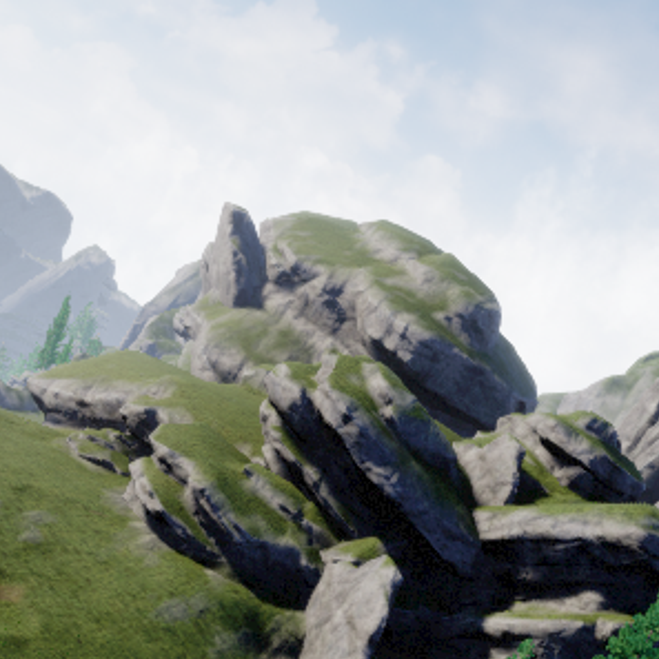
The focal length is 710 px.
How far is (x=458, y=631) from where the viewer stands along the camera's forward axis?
43599 millimetres

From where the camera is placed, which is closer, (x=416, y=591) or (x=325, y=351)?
(x=416, y=591)

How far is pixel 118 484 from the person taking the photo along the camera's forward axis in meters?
49.8

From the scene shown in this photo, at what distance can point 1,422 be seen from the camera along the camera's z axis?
172ft

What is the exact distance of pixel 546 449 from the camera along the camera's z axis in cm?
5281

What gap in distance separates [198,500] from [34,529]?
1040 cm

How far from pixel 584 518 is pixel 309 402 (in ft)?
60.0

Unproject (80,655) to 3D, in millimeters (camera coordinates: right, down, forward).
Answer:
(-12029, 15901, 31531)

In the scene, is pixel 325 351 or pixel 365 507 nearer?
pixel 365 507

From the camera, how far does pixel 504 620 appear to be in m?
41.6

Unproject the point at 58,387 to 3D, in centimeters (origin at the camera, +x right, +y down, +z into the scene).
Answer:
(-2503, 553, 6242)

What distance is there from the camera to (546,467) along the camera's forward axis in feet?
172

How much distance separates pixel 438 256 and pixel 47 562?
5788cm

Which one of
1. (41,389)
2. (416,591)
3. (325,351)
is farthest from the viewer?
(325,351)

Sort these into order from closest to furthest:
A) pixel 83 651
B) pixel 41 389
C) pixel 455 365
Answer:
pixel 83 651 < pixel 41 389 < pixel 455 365

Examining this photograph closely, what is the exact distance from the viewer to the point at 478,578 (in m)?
45.1

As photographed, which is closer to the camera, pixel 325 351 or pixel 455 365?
pixel 455 365

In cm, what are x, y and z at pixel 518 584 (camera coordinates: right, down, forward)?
(1123, 1576, 4348)

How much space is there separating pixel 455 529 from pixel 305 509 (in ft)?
31.9

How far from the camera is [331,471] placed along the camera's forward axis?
158 ft

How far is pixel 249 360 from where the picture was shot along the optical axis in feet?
244

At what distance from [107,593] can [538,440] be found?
32.7 metres

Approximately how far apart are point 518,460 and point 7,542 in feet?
108
